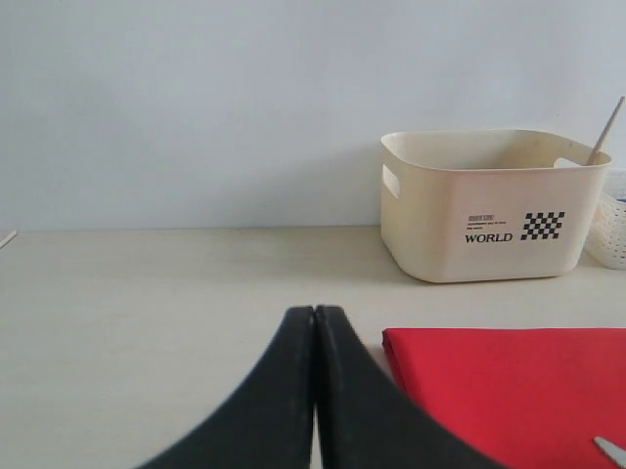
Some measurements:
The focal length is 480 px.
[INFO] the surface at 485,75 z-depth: 25.4 inches
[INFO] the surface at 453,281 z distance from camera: 22.4 inches
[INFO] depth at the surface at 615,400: 14.7 inches
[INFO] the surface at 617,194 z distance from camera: 26.4 inches
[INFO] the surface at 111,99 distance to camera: 25.1 inches
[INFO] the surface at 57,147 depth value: 26.1 inches
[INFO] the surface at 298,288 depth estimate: 22.0 inches
